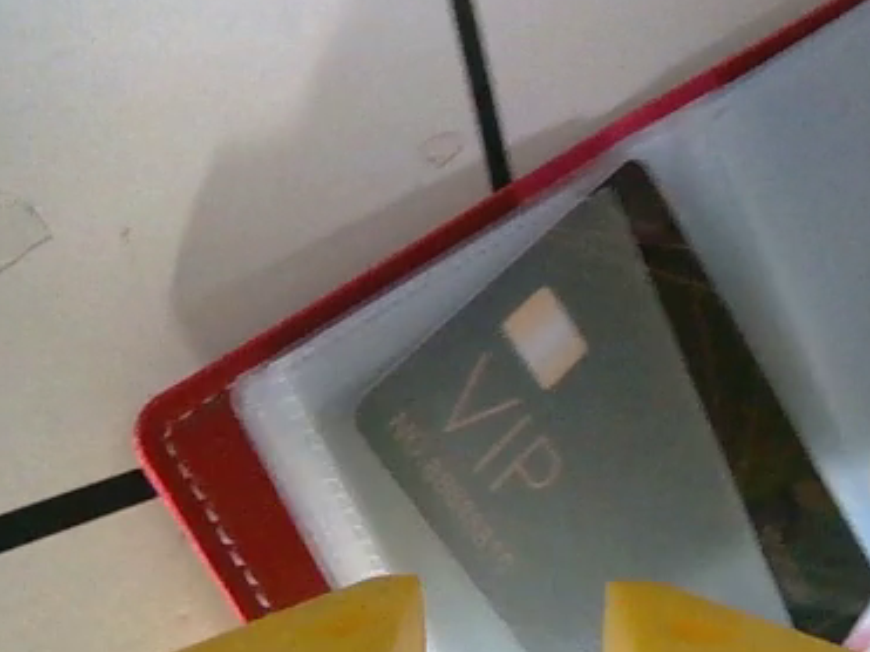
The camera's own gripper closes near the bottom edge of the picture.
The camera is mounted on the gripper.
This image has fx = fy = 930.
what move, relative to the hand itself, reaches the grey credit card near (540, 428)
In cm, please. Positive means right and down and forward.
+0.4, -0.3, +3.0
